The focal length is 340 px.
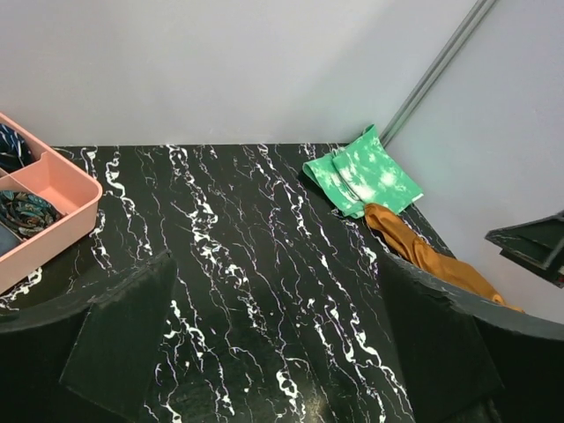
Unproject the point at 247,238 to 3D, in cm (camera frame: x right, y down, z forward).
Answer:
(-6.8, 4.4, 65.0)

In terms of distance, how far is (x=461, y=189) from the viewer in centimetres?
88.3

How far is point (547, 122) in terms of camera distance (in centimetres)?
71.5

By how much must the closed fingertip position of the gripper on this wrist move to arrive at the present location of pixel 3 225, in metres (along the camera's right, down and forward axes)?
(-0.351, -0.006, 0.278)

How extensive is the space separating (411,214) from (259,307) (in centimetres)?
53.2

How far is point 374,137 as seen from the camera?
98.3 centimetres

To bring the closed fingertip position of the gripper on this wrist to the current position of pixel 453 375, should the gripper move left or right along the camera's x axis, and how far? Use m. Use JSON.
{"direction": "right", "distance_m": 0.044}

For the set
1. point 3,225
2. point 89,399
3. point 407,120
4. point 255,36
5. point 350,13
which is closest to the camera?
point 89,399

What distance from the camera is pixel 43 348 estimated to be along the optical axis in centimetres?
6.6

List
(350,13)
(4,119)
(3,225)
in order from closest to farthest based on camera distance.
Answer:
(3,225)
(4,119)
(350,13)

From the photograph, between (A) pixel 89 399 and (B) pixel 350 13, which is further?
(B) pixel 350 13

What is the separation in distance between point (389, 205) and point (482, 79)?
1.207ft

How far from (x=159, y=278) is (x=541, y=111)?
874 mm

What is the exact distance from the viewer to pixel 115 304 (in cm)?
9.4

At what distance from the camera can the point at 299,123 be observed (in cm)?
85.4

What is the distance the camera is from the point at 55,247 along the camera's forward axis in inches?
18.66

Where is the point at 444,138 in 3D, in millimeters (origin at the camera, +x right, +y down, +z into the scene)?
(427, -201, 905)

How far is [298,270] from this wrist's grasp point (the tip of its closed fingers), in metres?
0.507

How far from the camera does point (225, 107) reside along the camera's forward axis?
71.7 cm

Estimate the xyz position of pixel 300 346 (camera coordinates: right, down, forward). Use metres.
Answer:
(0.028, 0.213, 0.552)

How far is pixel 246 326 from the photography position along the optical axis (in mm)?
539

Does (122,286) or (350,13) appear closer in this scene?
(122,286)

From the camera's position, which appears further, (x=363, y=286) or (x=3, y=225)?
(x=363, y=286)

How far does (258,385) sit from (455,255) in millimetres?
644

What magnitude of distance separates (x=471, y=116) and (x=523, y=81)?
127 mm

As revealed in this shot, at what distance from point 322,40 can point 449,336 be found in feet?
2.324

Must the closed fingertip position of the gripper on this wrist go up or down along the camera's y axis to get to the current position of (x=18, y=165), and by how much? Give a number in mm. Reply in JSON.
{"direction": "up", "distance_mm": 93}
